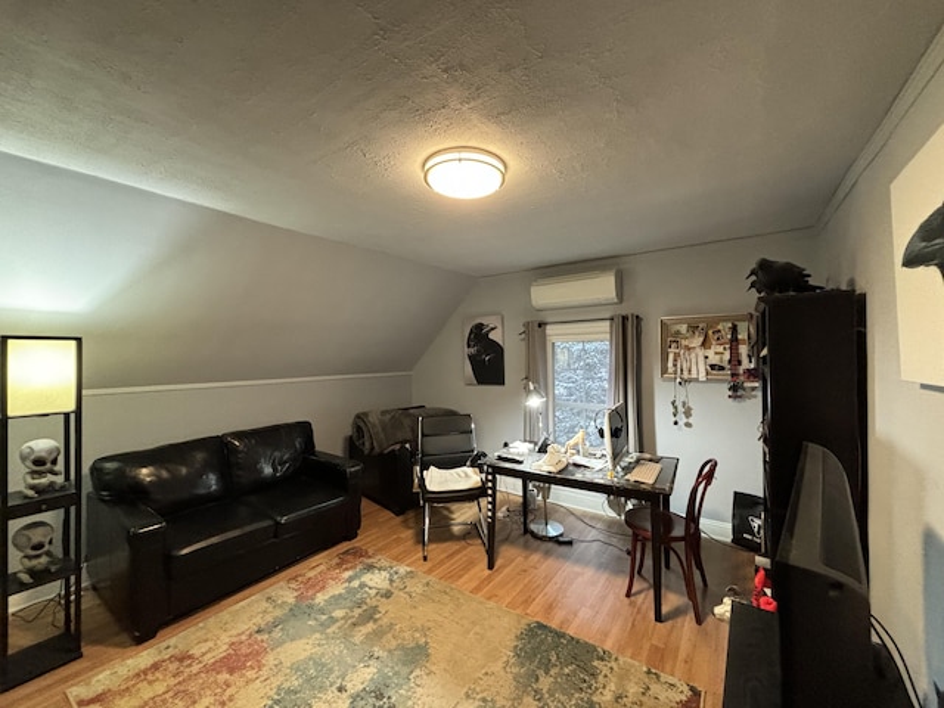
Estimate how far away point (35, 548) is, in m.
2.04
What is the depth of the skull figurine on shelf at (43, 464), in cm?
204.9
